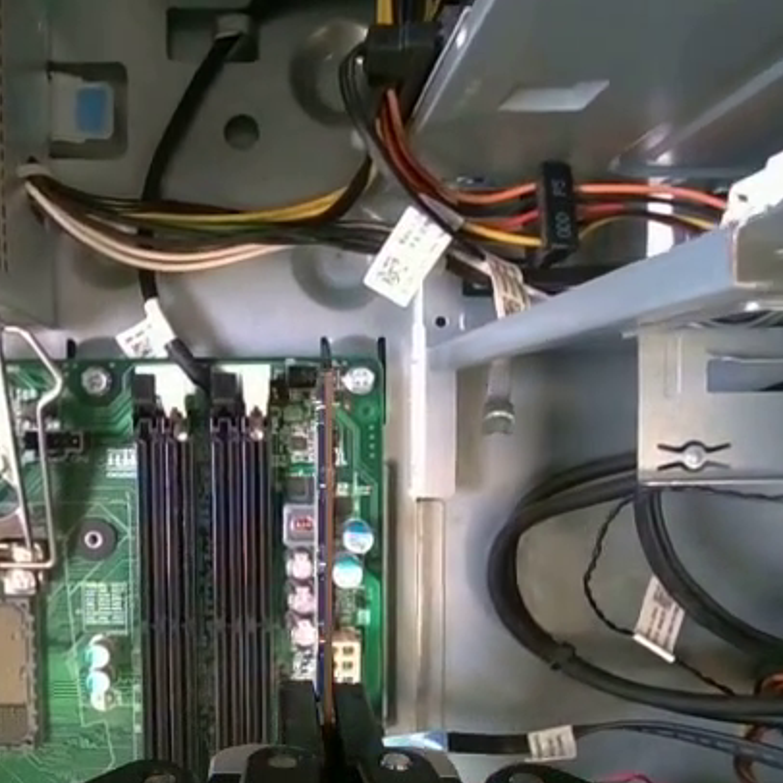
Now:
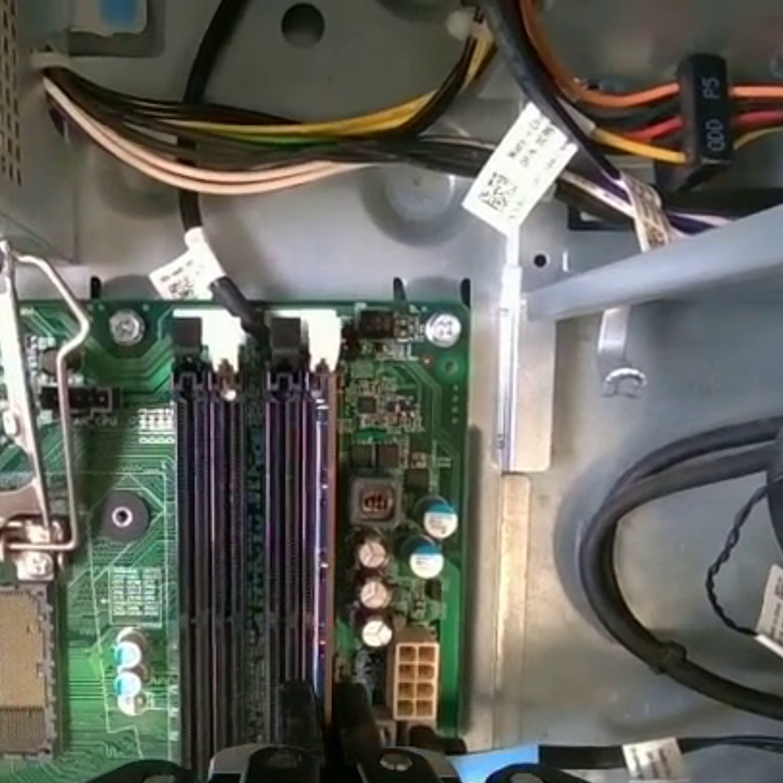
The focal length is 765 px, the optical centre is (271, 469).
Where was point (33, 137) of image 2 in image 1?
[18, 230]
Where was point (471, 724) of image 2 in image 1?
[396, 716]
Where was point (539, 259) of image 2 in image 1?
[439, 320]
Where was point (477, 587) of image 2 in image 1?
[399, 596]
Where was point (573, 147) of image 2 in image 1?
[448, 236]
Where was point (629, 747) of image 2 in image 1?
[533, 734]
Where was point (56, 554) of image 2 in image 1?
[37, 571]
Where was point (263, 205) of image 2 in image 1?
[210, 277]
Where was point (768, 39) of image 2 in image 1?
[607, 147]
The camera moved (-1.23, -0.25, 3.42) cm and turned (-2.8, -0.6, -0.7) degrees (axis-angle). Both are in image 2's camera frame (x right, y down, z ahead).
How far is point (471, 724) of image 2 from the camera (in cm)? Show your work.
Same point in image 1: (396, 716)
Lens distortion: small
Without the rotation = (396, 716) rotated by (2.8, 0.6, 0.7) degrees = (400, 677)
Disparity in x = 400 - 471 = -71 px
Pixels from centre = 400 - 271 = 129 px
Depth = (focal length * move right - pixels from centre * move ahead) / disparity = (765 * (-1.23) - 129 * 3.42) / (-71) = (-940.95 - 441.18) / (-71) = -1382.13 / (-71) = 19.5 cm
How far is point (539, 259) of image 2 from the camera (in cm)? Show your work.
Same point in image 1: (439, 320)
Lens distortion: small
Without the rotation = (439, 320) rotated by (2.8, 0.6, 0.7) degrees = (451, 283)
Disparity in x = 451 - 539 = -88 px
Pixels from centre = 451 - 271 = 180 px
Depth = (focal length * move right - pixels from centre * move ahead) / disparity = (765 * (-1.23) - 180 * 3.42) / (-88) = (-940.95 - 615.6) / (-88) = -1556.55 / (-88) = 17.7 cm
